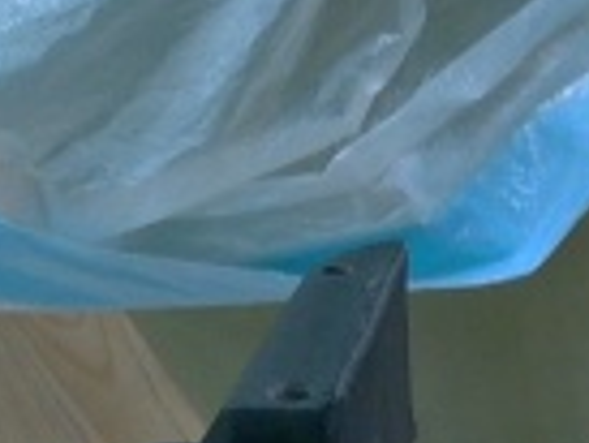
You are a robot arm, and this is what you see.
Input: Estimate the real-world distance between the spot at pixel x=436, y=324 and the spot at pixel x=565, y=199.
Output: About 48 mm.
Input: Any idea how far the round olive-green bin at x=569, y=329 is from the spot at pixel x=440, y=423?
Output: Roughly 37 mm.
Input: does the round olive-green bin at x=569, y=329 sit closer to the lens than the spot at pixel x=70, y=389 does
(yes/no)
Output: Yes
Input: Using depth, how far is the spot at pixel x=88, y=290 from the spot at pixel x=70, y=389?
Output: ~159 mm
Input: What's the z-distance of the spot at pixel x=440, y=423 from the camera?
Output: Roughly 212 mm.
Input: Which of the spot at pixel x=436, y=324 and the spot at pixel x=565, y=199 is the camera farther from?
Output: The more distant is the spot at pixel x=436, y=324.
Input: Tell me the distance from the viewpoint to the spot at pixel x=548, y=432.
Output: Depth: 215 mm.
